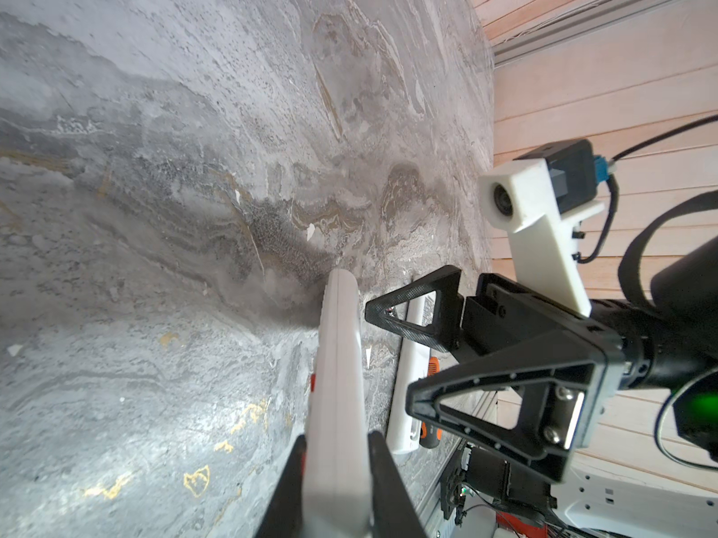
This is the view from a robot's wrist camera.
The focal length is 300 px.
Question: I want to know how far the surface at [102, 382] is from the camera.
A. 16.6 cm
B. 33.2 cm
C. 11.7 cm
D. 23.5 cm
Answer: C

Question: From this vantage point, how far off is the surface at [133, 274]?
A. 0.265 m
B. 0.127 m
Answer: B

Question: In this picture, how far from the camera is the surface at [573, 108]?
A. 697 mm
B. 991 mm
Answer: A

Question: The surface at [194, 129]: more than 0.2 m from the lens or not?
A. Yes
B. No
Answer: B

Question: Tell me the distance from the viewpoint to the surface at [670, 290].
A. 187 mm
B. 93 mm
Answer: A

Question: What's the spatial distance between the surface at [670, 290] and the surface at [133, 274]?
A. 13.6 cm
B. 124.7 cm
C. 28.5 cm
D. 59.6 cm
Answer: C

